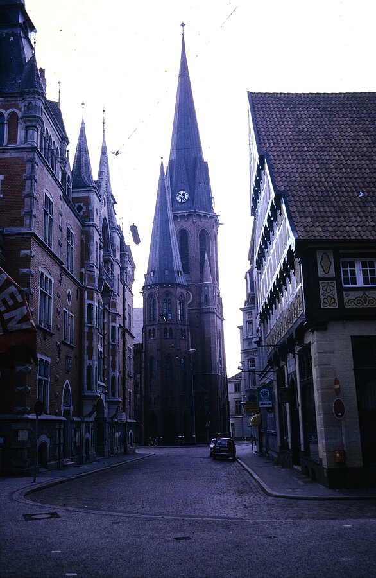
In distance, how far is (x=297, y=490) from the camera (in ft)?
54.5

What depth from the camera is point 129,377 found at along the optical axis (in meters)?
54.2

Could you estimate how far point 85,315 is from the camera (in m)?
35.7

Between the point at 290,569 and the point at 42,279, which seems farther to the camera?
the point at 42,279

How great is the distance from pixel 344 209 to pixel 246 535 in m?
12.8

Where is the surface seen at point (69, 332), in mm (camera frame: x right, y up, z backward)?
(-6732, -2463, -32906)

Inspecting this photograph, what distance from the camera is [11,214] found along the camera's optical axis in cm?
2609

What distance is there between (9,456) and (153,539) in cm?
1601

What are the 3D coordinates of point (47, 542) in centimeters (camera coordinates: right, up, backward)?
(-216, -392, -893)

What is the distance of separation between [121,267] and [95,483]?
3119 centimetres

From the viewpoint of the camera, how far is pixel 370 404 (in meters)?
17.5

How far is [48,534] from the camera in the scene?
381 inches

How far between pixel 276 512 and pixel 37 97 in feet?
73.5

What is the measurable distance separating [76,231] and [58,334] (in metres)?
7.82

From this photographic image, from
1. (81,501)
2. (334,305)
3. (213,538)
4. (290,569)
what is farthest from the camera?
(334,305)

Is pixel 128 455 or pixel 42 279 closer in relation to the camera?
pixel 42 279

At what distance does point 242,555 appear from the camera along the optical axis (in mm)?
8031

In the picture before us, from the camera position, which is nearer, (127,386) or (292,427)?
(292,427)

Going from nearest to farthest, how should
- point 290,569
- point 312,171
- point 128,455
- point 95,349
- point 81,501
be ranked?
point 290,569 → point 81,501 → point 312,171 → point 95,349 → point 128,455

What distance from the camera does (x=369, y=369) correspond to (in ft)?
57.8

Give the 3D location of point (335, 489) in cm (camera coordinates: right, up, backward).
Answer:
(427, -577, -1670)

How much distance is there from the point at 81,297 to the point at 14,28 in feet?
51.3

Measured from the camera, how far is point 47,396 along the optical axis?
2744cm
